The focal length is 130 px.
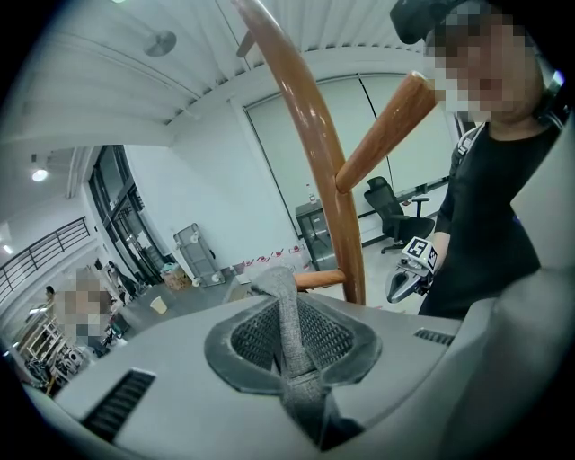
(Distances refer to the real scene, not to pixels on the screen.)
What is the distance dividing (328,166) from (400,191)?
256.0 cm

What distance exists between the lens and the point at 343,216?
12.8 centimetres

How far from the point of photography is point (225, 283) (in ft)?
6.961

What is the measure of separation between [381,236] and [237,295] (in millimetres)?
2554

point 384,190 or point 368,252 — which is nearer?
point 384,190

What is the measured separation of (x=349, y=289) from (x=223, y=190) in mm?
1986

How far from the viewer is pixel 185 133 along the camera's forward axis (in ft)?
4.748

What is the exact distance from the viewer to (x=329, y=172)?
11.7cm

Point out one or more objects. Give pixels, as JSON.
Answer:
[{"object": "peg", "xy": [386, 135]}]

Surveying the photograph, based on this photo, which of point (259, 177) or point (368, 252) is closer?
point (259, 177)

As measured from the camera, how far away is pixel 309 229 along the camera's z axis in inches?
54.62

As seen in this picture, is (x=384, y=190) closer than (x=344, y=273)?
No

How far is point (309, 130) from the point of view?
0.107 meters

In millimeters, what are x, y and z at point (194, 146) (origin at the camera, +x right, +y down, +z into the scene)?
(-1324, -1157, 1537)

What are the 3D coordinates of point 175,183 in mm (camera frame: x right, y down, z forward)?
(-1755, -696, 1717)

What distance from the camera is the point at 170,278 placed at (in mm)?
2241

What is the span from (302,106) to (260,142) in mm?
1955

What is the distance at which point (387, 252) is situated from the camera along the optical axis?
1.826 metres
